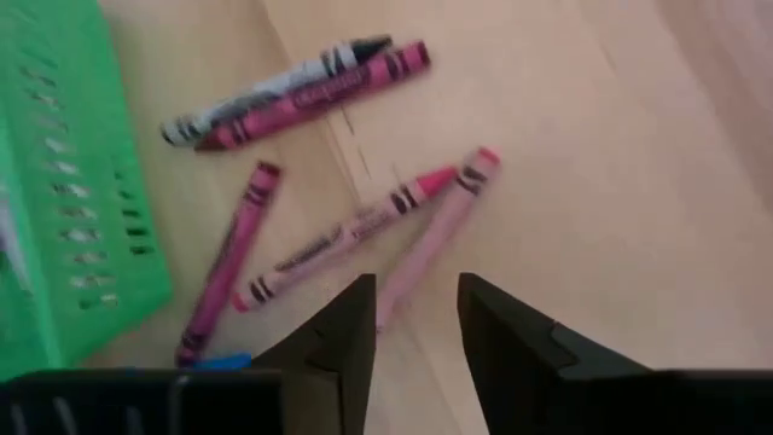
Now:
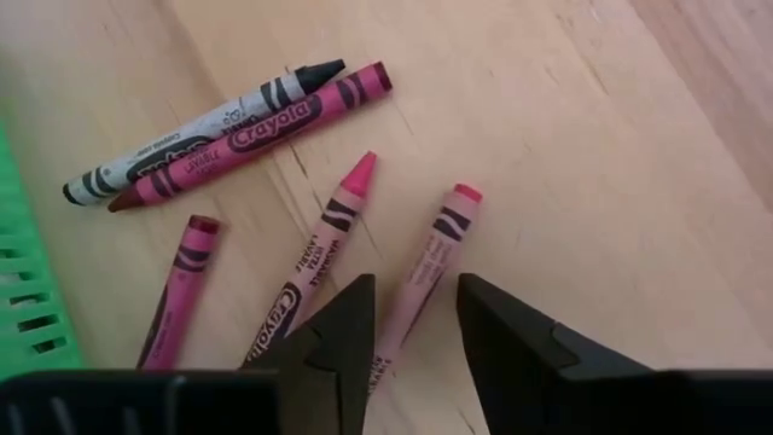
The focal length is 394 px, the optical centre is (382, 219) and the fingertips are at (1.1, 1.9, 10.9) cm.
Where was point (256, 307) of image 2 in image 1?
[303, 238]
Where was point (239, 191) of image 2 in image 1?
[298, 142]
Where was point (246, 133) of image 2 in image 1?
[307, 94]
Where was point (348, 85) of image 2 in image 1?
[394, 59]
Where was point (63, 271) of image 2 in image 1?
[154, 196]
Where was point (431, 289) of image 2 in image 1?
[448, 234]
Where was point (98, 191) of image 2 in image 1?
[187, 133]
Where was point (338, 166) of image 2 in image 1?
[380, 127]
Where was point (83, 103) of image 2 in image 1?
[183, 63]
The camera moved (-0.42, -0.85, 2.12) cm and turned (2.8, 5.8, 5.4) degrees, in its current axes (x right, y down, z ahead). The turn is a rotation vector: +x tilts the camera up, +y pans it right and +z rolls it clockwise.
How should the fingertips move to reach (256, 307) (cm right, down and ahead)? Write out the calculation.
Same point in image 1: (303, 238)
Lens distortion: small
Without the rotation = (303, 238) rotated by (-2.8, -5.8, -5.4) degrees = (263, 268)
Disparity in y = 268 − 307 = -39 px
Pixels from centre = 268 − 219 = 49 px
Depth = (focal length × move down − pixels from centre × move ahead) ÷ disparity = (394 × (-0.85) − 49 × 2.12) ÷ (-39) = (-334.9 − 103.88) ÷ (-39) = -438.78 ÷ (-39) = 11.3 cm
Right of the camera = (x − centre x) × depth ÷ focal length = (256 − 382) × 11.3 ÷ 394 = -3.6 cm
Down from the camera = (y − centre y) × depth ÷ focal length = (307 − 219) × 11.3 ÷ 394 = 2.5 cm
From the fingertips = (right, down, depth) − fingertips = (-3.6, 2.5, 11.3) − (1.1, 1.9, 10.9) = (-4.7, 0.6, 0.4) cm
Between the fingers? maybe
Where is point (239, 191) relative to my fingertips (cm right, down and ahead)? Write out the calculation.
Same point in image 1: (298, 142)
Lens distortion: small
Without the rotation = (298, 142) rotated by (-2.8, -5.8, -5.4) degrees = (250, 170)
Disparity in y = 170 − 191 = -21 px
Pixels from centre = 170 − 219 = -49 px
Depth = (focal length × move down − pixels from centre × move ahead) ÷ disparity = (394 × (-0.85) − (-49) × 2.12) ÷ (-21) = (-334.9 − (-103.88)) ÷ (-21) = -231.02 ÷ (-21) = 11.0 cm
Right of the camera = (x − centre x) × depth ÷ focal length = (239 − 382) × 11.0 ÷ 394 = -4.0 cm
Down from the camera = (y − centre y) × depth ÷ focal length = (191 − 219) × 11.0 ÷ 394 = -0.8 cm
From the fingertips = (right, down, depth) − fingertips = (-4.0, -0.8, 11.0) − (1.1, 1.9, 10.9) = (-5.1, -2.7, 0.1) cm
Between the fingers? no
